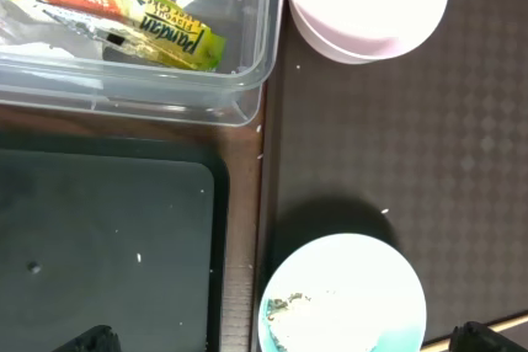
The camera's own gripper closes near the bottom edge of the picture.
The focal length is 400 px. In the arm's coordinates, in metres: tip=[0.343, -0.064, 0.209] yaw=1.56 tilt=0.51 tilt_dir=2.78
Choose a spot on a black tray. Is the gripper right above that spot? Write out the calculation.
Black tray: pixel (27, 214)
Where the gripper would land: (229, 251)
Offset right in the image ≈ -0.143 m
Offset up in the image ≈ 0.026 m
Image right, in the arm's axes = (cos(yaw), sin(yaw)) = (cos(1.56), sin(1.56)) = (0.011, 1.000)
Image up, in the arm's axes = (-sin(yaw), cos(yaw)) = (-1.000, 0.011)
Move = offset right × image right + offset up × image up = -0.143 × (0.011, 1.000) + 0.026 × (-1.000, 0.011) = (-0.028, -0.143) m
New position = tip + move = (0.343, -0.064) + (-0.028, -0.143) = (0.315, -0.207) m
Distance to move = √((-0.028)² + (-0.143)²) = 0.146 m
Lined up (within 0.02 m)? 0.146 ≥ 0.02, so no
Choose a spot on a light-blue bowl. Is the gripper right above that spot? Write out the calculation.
Light-blue bowl: pixel (350, 256)
Where the gripper would land: (229, 251)
Offset right in the image ≈ 0.091 m
Offset up in the image ≈ -0.003 m
Image right, in the arm's axes = (cos(yaw), sin(yaw)) = (cos(1.56), sin(1.56)) = (0.011, 1.000)
Image up, in the arm's axes = (-sin(yaw), cos(yaw)) = (-1.000, 0.011)
Move = offset right × image right + offset up × image up = 0.091 × (0.011, 1.000) + (-0.003) × (-1.000, 0.011) = (0.004, 0.091) m
New position = tip + move = (0.343, -0.064) + (0.004, 0.091) = (0.347, 0.027) m
Distance to move = √(0.004² + 0.091²) = 0.091 m
Lined up (within 0.02 m)? 0.091 ≥ 0.02, so no
